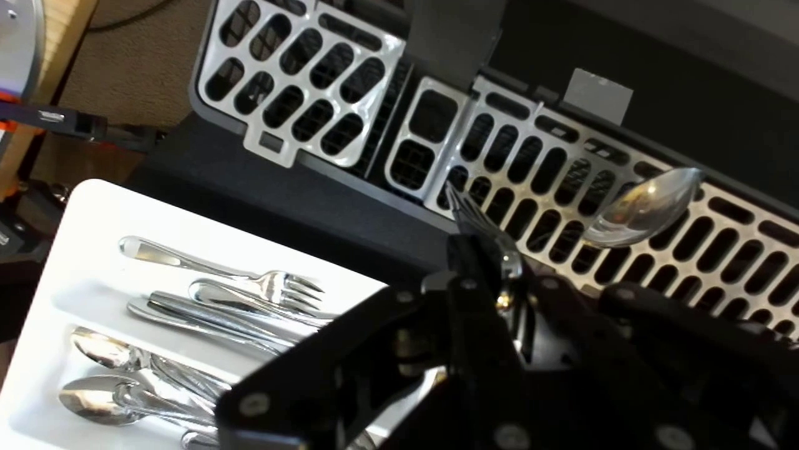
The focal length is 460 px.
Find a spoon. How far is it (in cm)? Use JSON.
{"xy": [643, 210], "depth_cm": 17.1}
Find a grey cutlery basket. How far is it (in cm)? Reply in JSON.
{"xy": [300, 93], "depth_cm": 22.2}
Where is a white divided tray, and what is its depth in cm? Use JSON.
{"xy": [93, 213], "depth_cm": 32.6}
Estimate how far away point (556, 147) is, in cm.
21.0
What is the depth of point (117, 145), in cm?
37.7
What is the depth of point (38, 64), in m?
0.352
